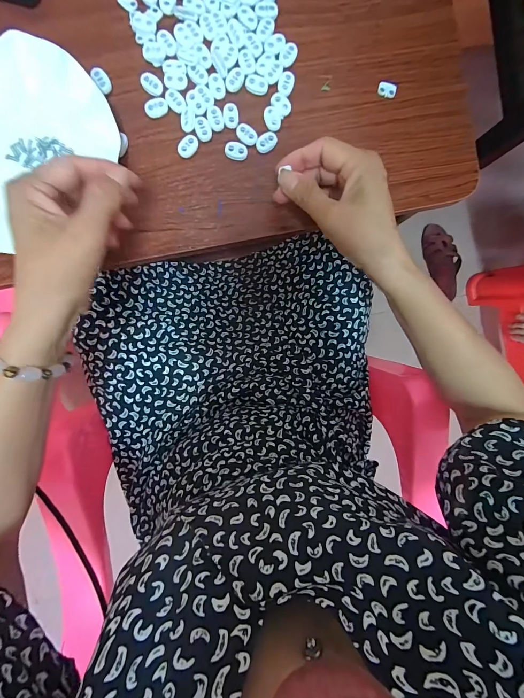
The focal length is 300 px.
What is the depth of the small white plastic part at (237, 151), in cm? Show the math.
Edges: (224, 151), (248, 151)
Actual size: about 2.4 cm
Size in pixels = 248 - 224 = 24 px
Distance from the camera = focal length * actual size / size in pixels = 300 * 2.4 / 24 = 30.0 cm
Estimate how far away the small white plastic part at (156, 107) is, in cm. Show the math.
Edges: (144, 108), (168, 108)
Actual size: about 2.4 cm
Size in pixels = 168 - 144 = 24 px
Distance from the camera = focal length * actual size / size in pixels = 300 * 2.4 / 24 = 30.0 cm
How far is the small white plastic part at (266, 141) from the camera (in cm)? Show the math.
Edges: (267, 131), (267, 153)
Actual size: about 2.2 cm
Size in pixels = 153 - 131 = 22 px
Distance from the camera = focal length * actual size / size in pixels = 300 * 2.2 / 22 = 30.0 cm
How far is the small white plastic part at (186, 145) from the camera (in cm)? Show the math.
Edges: (188, 134), (188, 159)
Actual size: about 2.5 cm
Size in pixels = 159 - 134 = 25 px
Distance from the camera = focal length * actual size / size in pixels = 300 * 2.5 / 25 = 30.0 cm
